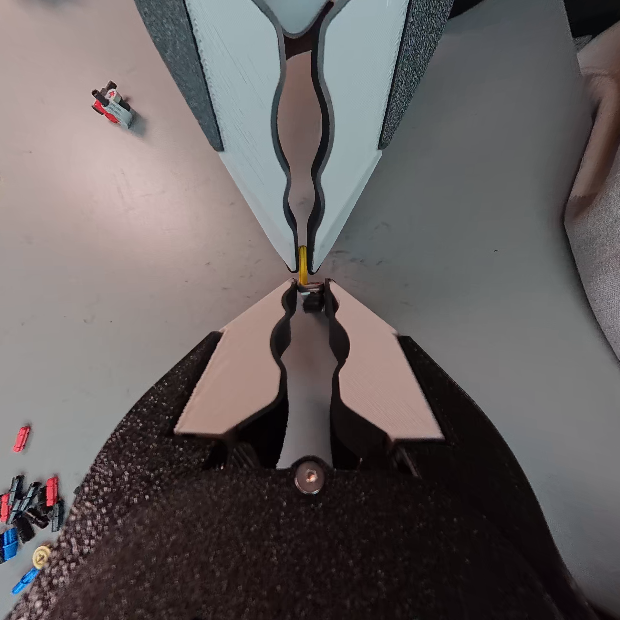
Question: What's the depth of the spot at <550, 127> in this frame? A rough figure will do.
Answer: ~16 cm

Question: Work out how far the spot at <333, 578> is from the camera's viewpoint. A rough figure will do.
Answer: ~4 cm

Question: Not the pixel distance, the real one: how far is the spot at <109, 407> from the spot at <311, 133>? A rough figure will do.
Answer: ~23 cm

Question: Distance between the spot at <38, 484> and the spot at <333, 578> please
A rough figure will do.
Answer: ~23 cm

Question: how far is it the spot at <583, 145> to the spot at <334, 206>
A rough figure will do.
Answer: ~17 cm

